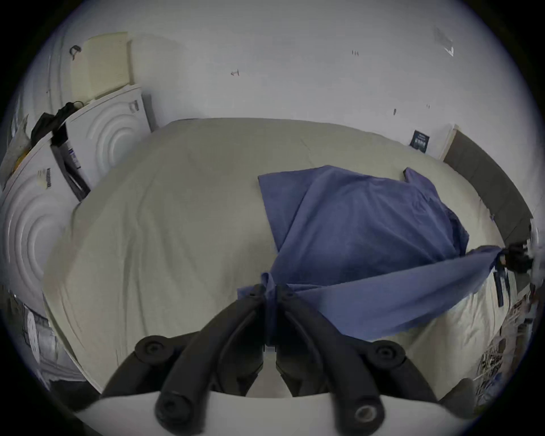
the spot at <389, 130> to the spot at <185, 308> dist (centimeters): 126.6
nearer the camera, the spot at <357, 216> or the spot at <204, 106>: spot at <357, 216>
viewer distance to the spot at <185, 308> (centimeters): 17.5
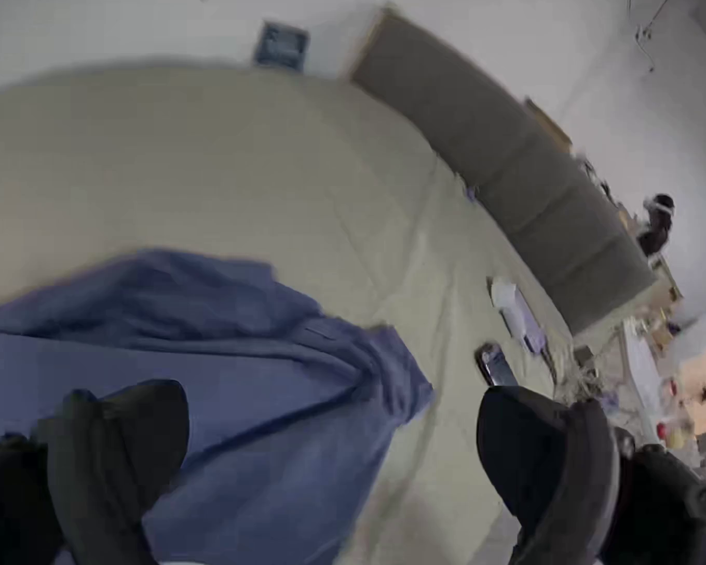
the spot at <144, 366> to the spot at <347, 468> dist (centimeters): 21.7
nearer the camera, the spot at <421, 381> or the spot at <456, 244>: spot at <421, 381>
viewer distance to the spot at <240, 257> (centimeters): 34.3
